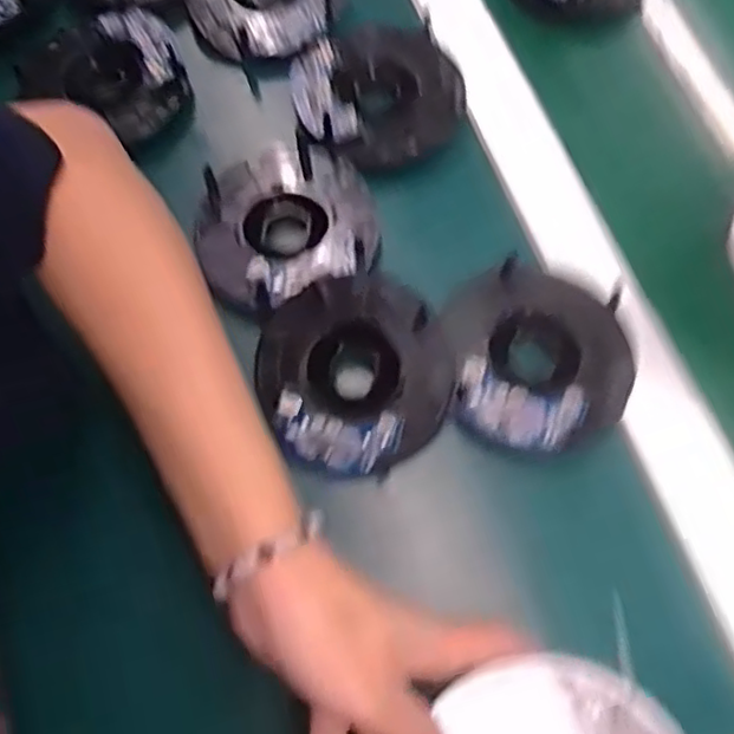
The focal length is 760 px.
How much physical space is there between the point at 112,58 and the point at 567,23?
1.013ft

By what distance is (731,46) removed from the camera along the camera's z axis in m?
0.876

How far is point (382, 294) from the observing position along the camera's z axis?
1.296ft

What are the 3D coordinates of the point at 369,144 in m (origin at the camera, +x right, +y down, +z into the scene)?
(0.001, -0.132, 0.451)

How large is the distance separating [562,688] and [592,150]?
0.404m

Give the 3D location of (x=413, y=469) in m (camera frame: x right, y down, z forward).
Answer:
(0.024, 0.054, 0.400)

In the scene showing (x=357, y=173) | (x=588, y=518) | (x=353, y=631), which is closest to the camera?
(x=353, y=631)

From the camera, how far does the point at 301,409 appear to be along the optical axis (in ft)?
1.281

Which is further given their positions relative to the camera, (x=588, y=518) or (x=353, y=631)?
(x=588, y=518)

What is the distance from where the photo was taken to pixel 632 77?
1.731 ft

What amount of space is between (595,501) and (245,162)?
276mm

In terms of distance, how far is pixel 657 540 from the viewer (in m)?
0.366

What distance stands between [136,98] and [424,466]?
11.00 inches

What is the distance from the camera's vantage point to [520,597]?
374mm

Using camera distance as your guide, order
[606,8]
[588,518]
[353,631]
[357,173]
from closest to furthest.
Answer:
1. [353,631]
2. [588,518]
3. [357,173]
4. [606,8]

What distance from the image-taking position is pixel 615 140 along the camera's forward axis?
1.832 ft

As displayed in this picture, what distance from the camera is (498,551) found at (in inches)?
14.99

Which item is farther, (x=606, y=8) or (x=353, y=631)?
(x=606, y=8)

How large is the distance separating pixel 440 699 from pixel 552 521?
12.2 cm

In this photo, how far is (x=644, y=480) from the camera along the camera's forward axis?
37.3 centimetres

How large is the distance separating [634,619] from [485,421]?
11.7 cm

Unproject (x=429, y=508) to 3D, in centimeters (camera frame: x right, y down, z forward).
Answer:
(3.2, 7.3, 39.0)
